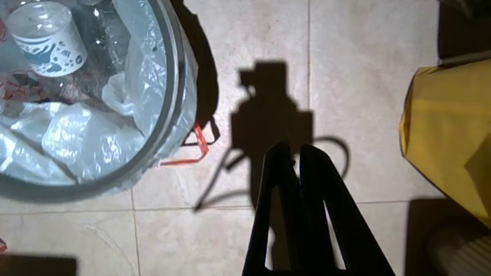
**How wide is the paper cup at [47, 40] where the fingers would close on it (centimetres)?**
6.1 cm.

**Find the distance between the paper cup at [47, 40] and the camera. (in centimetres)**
39.2 cm.

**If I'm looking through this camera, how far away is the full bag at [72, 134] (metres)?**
0.383 m.

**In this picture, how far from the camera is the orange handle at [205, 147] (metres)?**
0.626 m.

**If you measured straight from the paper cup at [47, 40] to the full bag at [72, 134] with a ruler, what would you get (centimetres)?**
10.7 cm.

